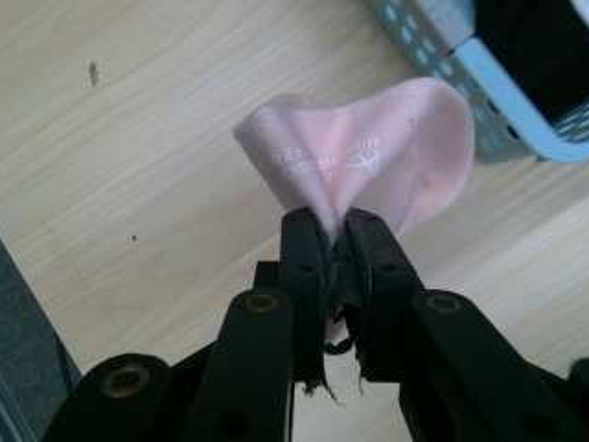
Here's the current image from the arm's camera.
- lens-to-spot at pixel (508, 221) distance: 9.5 inches
- camera depth of the pink sock near (365, 161): 4.9 inches
- the spot at pixel (11, 61)/the spot at pixel (24, 304) farther from lens: the spot at pixel (24, 304)
- more distant: the spot at pixel (308, 365) or the spot at pixel (109, 242): the spot at pixel (109, 242)
- true distance the pink sock near (365, 161) to the spot at pixel (238, 341): 3.1 inches
- viewer distance to the spot at pixel (238, 341): 2.5 inches
- lens-to-spot at pixel (551, 269) distance: 9.4 inches
